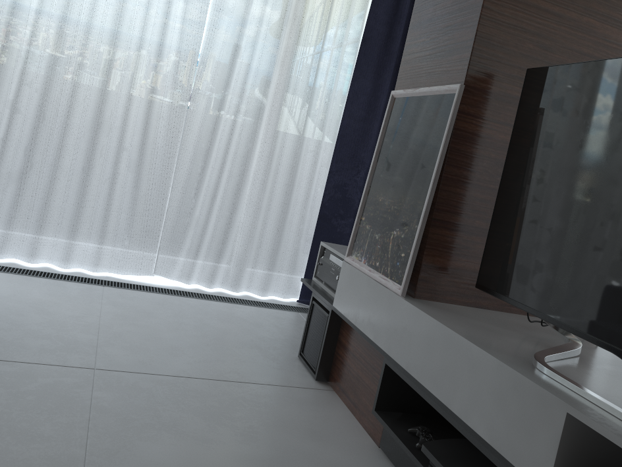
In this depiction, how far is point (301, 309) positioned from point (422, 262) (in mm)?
1681

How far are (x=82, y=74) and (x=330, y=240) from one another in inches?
66.6

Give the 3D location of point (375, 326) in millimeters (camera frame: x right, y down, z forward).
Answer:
(219, 310, 2001)

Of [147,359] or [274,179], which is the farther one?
[274,179]

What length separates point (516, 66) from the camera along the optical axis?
1872 mm

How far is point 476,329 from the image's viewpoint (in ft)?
5.48

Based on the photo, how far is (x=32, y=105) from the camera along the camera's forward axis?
2977mm

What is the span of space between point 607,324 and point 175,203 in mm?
2429

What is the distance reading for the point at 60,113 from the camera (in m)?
3.02

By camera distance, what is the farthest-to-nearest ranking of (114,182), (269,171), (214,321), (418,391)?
(269,171) > (114,182) > (214,321) > (418,391)

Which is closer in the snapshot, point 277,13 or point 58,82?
point 58,82

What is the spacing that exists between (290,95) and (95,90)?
1.09 metres

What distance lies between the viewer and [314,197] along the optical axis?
11.7ft

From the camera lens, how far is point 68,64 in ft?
9.81

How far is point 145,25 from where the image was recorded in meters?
3.03

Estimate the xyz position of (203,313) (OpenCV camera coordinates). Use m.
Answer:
(-0.54, 0.40, 2.96)

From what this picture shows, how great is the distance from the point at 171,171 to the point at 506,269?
6.79ft

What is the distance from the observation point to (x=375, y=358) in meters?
2.08

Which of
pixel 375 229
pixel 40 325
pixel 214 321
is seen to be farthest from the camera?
pixel 214 321

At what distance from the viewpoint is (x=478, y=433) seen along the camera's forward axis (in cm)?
144

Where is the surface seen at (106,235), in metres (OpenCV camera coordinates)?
(-1.12, 0.01, 3.18)

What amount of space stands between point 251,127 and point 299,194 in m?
0.51

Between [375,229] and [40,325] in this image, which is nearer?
[375,229]
